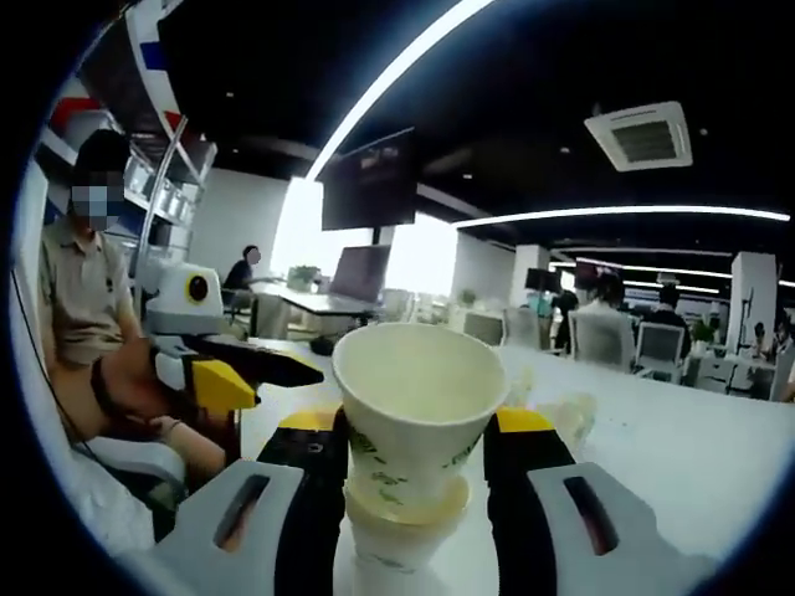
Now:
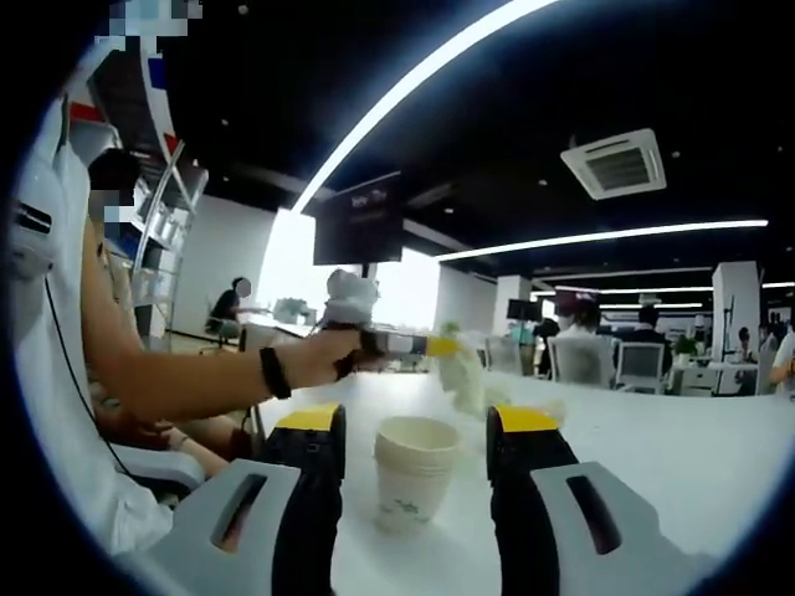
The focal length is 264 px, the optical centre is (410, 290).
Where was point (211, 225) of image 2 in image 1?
[221, 197]
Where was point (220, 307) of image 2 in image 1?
[232, 278]
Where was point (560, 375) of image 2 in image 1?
[580, 352]
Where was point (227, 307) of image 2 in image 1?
[240, 278]
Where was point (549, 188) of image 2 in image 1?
[572, 156]
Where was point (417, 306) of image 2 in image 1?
[434, 273]
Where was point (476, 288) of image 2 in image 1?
[494, 256]
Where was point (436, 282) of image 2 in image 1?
[454, 249]
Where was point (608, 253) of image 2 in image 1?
[628, 228]
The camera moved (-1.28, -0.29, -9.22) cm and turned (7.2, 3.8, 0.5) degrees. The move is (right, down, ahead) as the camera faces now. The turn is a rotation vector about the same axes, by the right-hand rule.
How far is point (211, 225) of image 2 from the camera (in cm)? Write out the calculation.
In image 1: (221, 197)
Lens distortion: too large to triangulate
Depth by eye ≈ 382.4 cm
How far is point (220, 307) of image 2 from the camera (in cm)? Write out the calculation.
In image 1: (232, 278)
Lens distortion: too large to triangulate
Depth by eye ≈ 314.2 cm
